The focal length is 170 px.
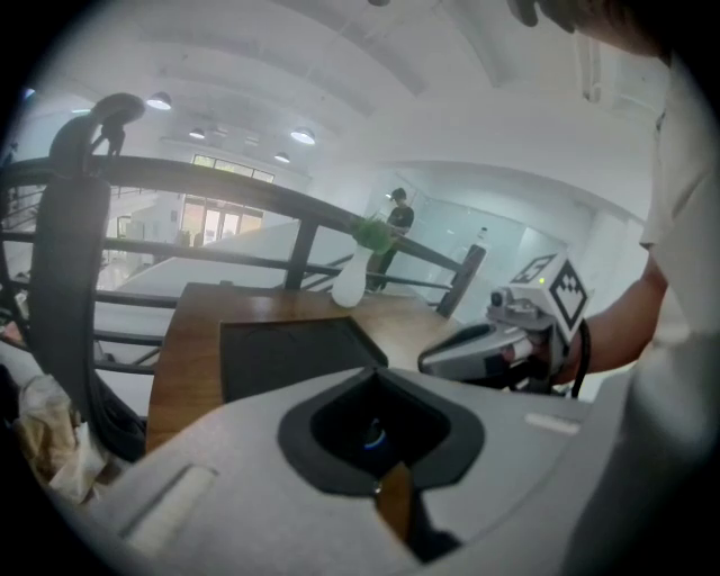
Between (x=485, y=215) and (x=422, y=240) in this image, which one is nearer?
(x=485, y=215)

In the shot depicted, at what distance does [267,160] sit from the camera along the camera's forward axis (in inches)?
177.41

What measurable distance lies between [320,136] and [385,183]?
144.93 inches

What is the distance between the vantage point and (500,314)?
14.5cm

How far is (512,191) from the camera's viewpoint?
8.770ft

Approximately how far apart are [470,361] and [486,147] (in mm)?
2634

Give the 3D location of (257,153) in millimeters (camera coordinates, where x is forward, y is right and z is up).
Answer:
(4189, -3702, 4426)

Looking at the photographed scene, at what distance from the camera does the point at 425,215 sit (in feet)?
14.305

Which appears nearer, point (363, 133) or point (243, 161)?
point (363, 133)

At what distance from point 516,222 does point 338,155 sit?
4.910m

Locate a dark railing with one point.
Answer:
(68, 260)

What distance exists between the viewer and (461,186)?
138.08 inches

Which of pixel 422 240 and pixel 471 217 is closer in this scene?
pixel 471 217

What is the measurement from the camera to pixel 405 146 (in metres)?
2.425

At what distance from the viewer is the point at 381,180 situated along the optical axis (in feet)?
10.513

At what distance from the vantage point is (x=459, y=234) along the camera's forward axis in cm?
370.6

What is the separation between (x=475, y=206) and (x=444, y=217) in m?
0.813

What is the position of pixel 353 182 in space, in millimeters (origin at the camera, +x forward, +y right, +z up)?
(3685, -350, 2478)
